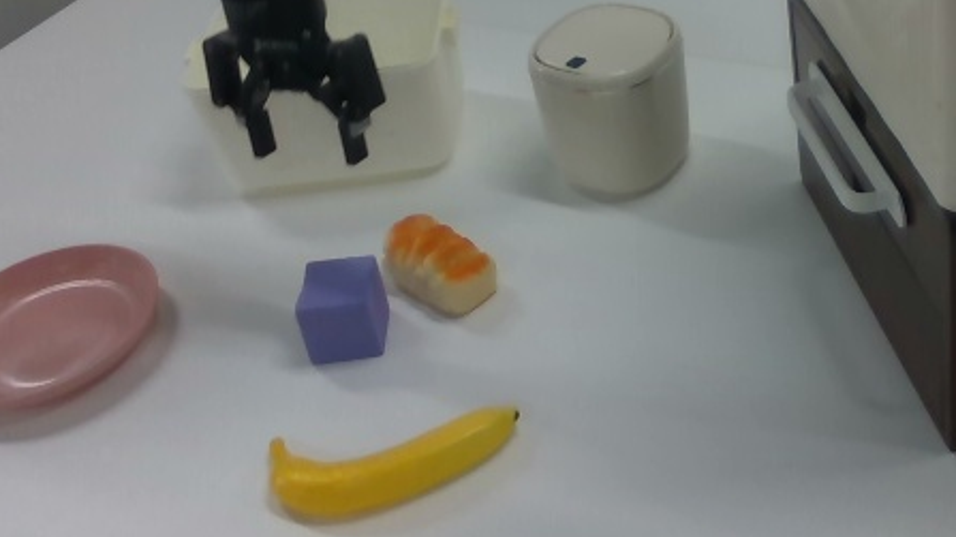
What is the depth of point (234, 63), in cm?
103.7
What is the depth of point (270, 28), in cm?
96.8
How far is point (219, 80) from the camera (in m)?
1.038
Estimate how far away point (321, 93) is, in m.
0.994
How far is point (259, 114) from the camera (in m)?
1.054
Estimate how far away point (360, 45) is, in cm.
98.8
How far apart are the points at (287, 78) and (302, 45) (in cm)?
3.5
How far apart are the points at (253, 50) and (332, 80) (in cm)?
6.5
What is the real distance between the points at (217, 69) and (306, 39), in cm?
9.9
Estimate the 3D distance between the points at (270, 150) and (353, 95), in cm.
12.7
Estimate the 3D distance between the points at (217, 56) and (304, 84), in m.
0.088
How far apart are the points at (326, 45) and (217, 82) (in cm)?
11.5
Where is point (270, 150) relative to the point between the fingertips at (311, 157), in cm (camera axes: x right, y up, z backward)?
-3.8, 0.5, -2.0
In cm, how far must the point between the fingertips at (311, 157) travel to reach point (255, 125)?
5.2
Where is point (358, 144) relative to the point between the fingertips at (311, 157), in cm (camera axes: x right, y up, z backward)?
4.6, 1.1, 3.6
